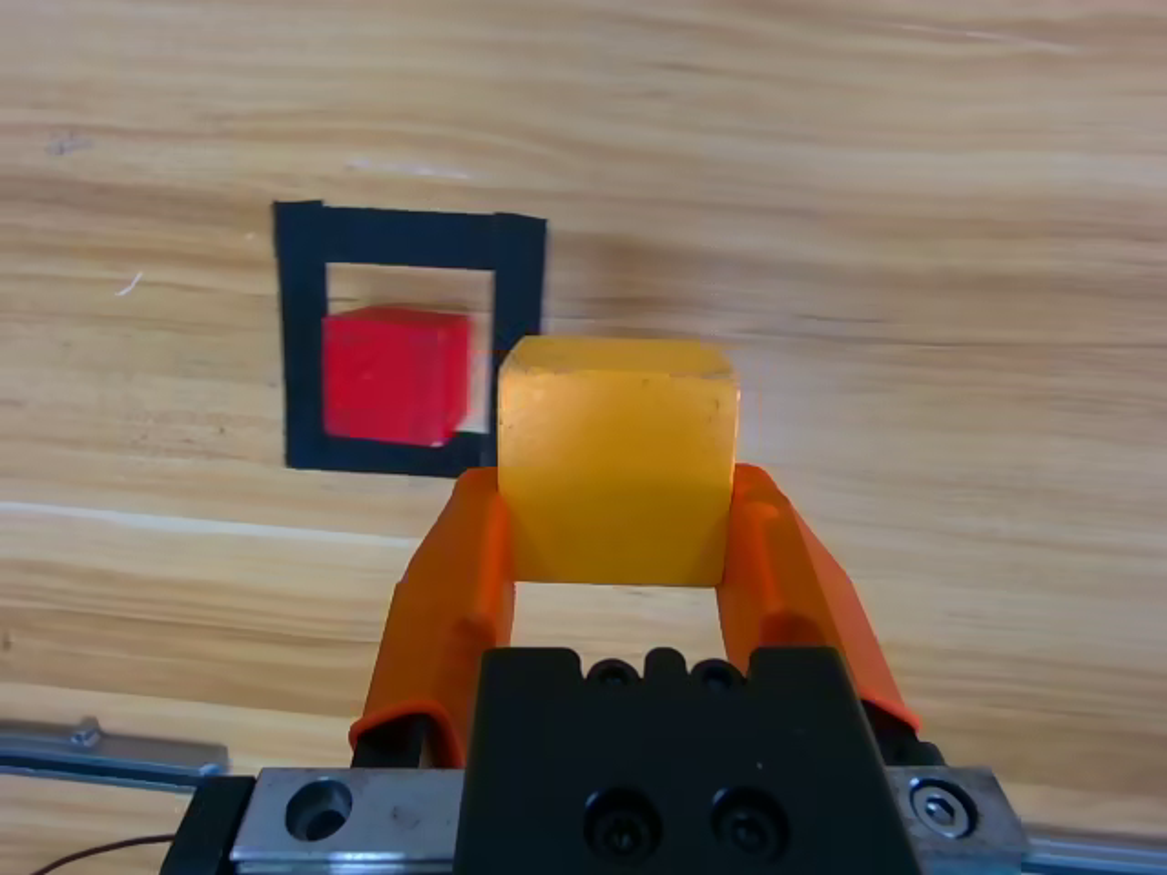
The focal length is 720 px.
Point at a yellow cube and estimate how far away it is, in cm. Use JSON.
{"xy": [617, 429], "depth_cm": 12.5}
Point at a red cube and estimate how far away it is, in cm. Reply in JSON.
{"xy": [394, 363], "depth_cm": 23.3}
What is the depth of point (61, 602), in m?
0.317
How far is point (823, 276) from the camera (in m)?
0.256
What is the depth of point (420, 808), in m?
0.076
